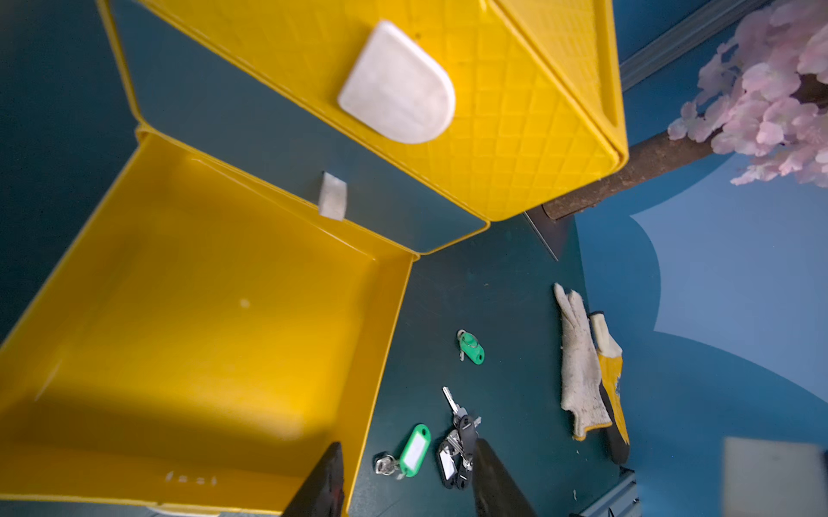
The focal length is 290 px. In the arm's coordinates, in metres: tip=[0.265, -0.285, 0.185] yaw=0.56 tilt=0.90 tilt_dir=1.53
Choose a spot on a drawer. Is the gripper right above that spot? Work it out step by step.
Drawer: at (201, 291)
Going straight down, the gripper lands at: (285, 386)
Error right in the image ≈ -0.063 m
Error up in the image ≈ 0.065 m
Image right, in the arm's axes = (cos(yaw), sin(yaw)) = (cos(0.56), sin(0.56)) = (0.847, 0.531)
Image up, in the arm's axes = (-sin(yaw), cos(yaw)) = (-0.531, 0.847)
Move = error right × image right + error up × image up = -0.063 × (0.847, 0.531) + 0.065 × (-0.531, 0.847) = (-0.088, 0.022) m
Goal = tip + move = (0.265, -0.285) + (-0.088, 0.022) = (0.177, -0.263) m
Distance to move = √((-0.088)² + 0.022²) = 0.091 m
Lined up (within 0.02 m)? 0.091 ≥ 0.02, so no
